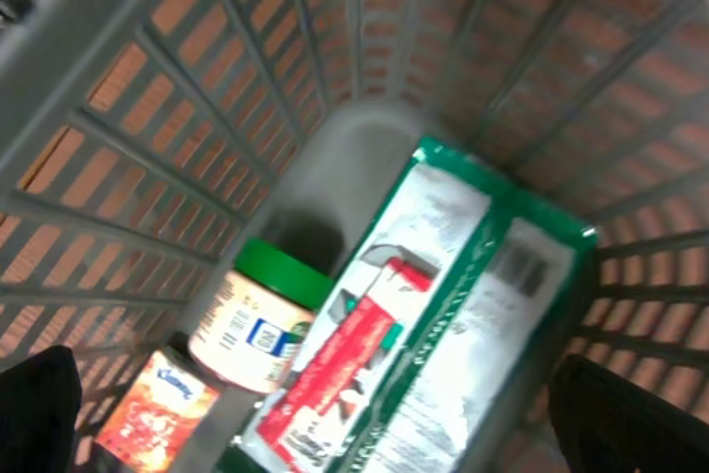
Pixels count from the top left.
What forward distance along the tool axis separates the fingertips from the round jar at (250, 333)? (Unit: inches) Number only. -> 5.9
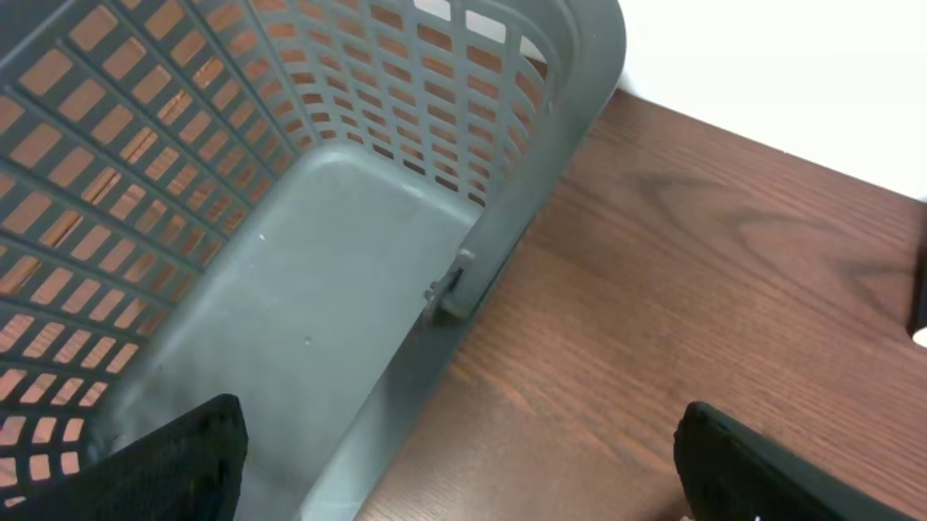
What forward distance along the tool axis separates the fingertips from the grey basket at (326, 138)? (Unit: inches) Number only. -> 15.3
